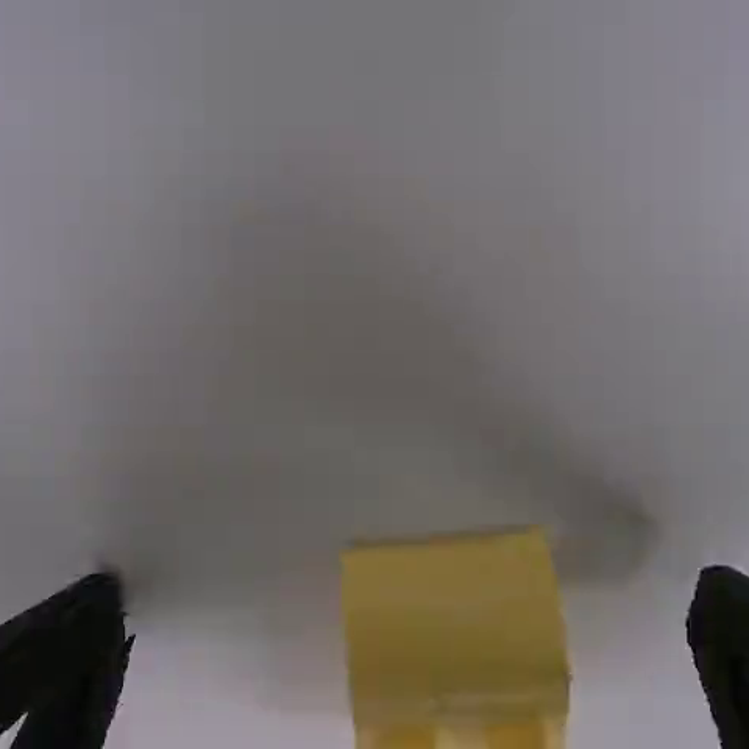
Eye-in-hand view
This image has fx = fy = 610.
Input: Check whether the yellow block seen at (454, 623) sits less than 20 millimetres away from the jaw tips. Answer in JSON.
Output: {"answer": true}
